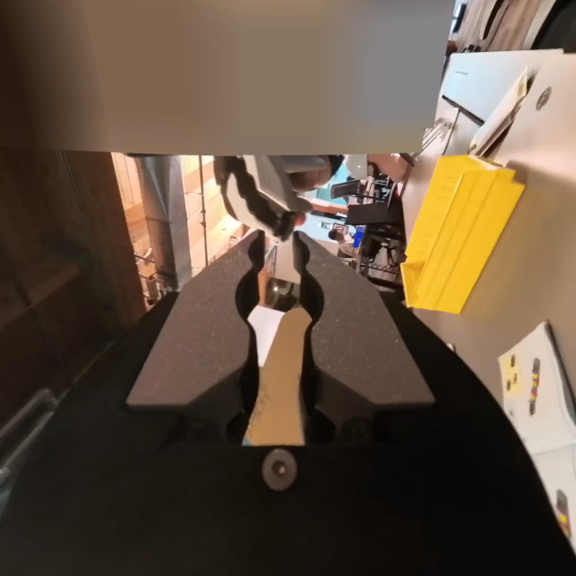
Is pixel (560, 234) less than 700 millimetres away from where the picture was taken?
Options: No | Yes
Yes
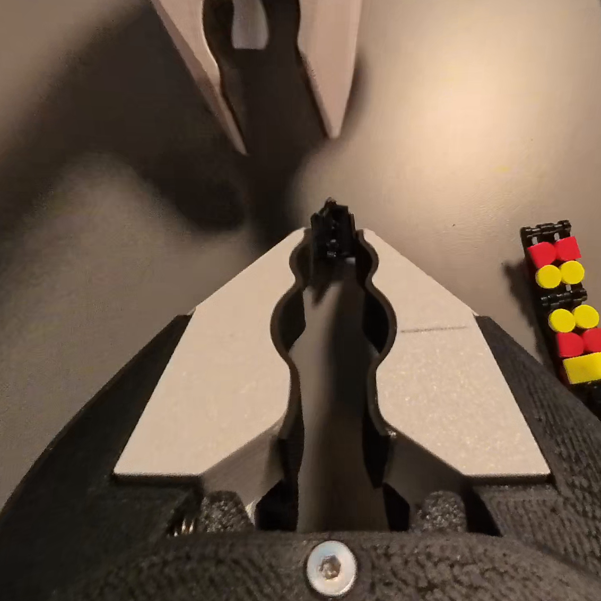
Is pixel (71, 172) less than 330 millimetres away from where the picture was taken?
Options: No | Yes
Yes
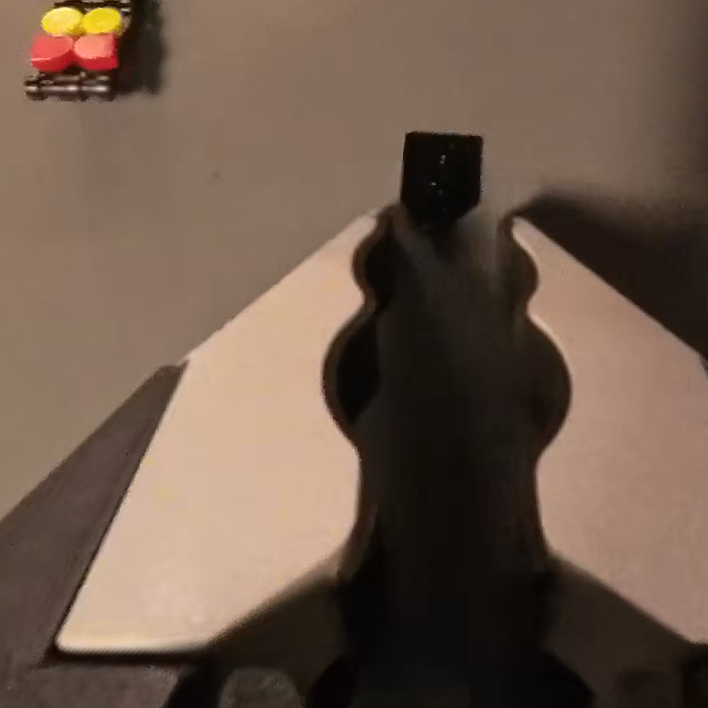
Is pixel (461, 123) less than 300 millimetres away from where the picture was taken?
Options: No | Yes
Yes
